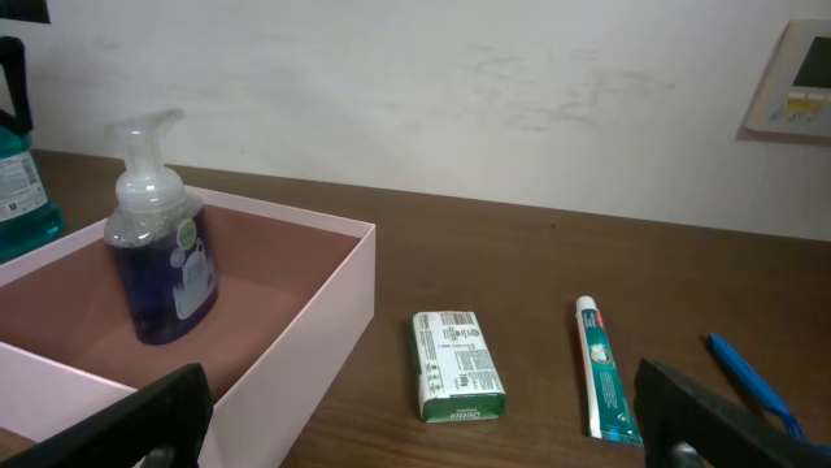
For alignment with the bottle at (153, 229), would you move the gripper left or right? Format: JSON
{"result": "left"}

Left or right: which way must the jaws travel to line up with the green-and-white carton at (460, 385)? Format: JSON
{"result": "right"}

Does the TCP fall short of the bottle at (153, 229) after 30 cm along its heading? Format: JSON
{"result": false}

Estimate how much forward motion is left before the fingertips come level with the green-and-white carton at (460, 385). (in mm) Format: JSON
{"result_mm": 142}

